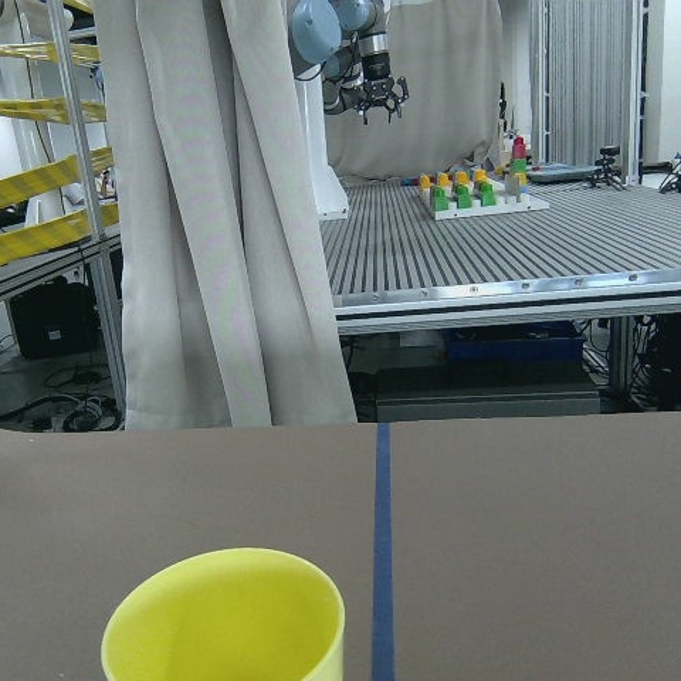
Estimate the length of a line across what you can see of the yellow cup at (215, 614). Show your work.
Real size ≈ 7.7 cm
Edge pixels: (114, 614), (344, 614)
Size in pixels = 344 - 114 = 230 px
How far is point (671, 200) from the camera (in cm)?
169.1
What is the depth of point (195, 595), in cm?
24.7
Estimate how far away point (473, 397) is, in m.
1.407
